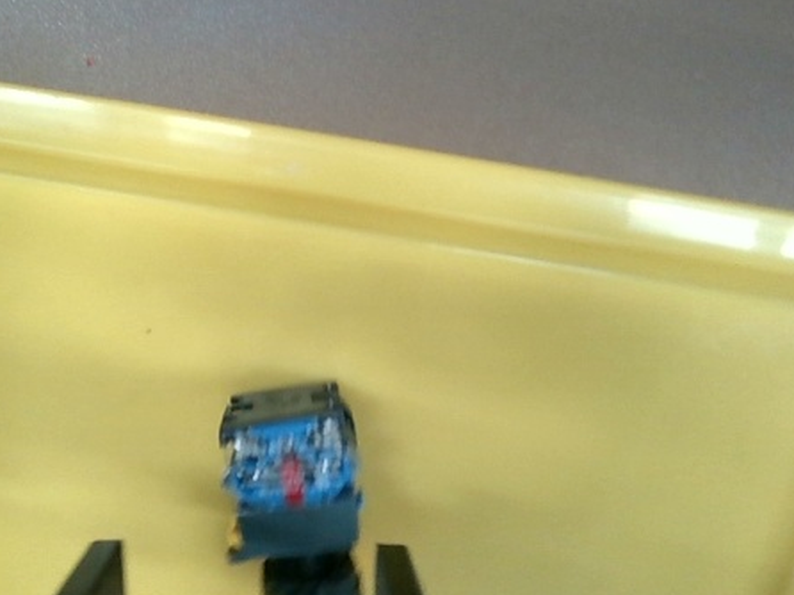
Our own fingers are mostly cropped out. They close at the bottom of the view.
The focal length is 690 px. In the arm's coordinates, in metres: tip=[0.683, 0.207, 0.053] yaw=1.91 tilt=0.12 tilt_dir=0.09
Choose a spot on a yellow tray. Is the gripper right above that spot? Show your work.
Yellow tray: at (22, 289)
Spot straight below the gripper: (260, 525)
Gap right in the image ≈ -0.072 m
Gap up in the image ≈ 0.061 m
Image right, in the arm's axes = (cos(yaw), sin(yaw)) = (cos(1.91), sin(1.91)) = (-0.333, 0.943)
Image up, in the arm's axes = (-sin(yaw), cos(yaw)) = (-0.943, -0.333)
Move = gap right × image right + gap up × image up = -0.072 × (-0.333, 0.943) + 0.061 × (-0.943, -0.333) = (-0.034, -0.088) m
Goal = tip + move = (0.683, 0.207) + (-0.034, -0.088) = (0.649, 0.119) m
Distance to move = √((-0.034)² + (-0.088)²) = 0.094 m
Lined up (within 0.02 m)? 0.094 ≥ 0.02, so no
